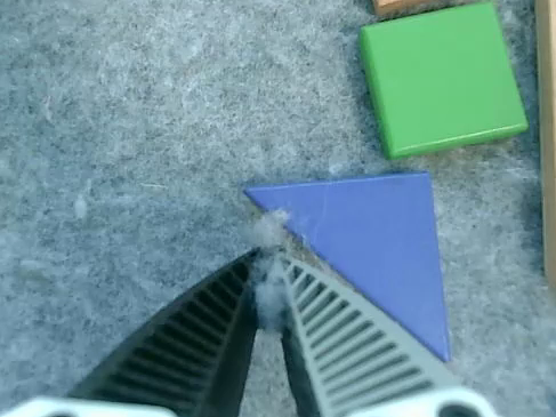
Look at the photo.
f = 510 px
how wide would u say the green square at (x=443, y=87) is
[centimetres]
3.5 cm
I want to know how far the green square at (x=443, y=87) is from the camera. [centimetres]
12.9 cm
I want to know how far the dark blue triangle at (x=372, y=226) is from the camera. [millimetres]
127 mm
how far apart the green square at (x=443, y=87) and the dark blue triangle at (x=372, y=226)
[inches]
1.5 in
